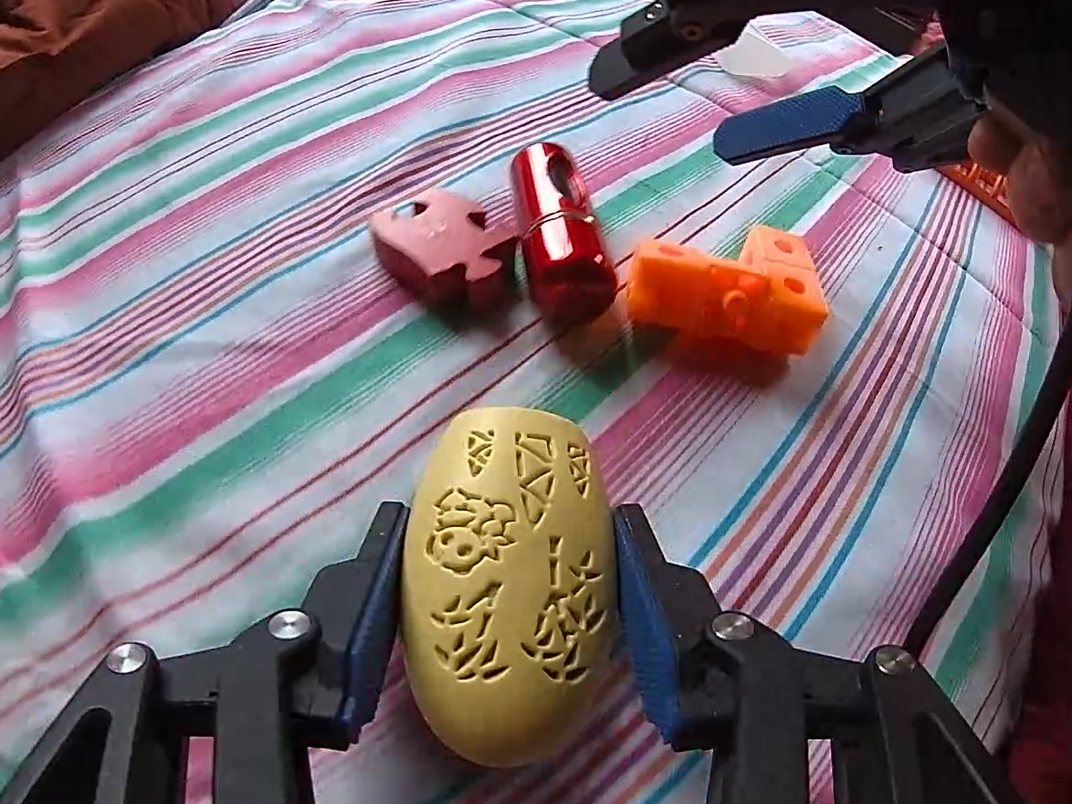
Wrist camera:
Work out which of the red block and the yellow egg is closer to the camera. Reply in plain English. Should be the yellow egg.
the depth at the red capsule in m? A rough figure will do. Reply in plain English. Maybe 0.16 metres.
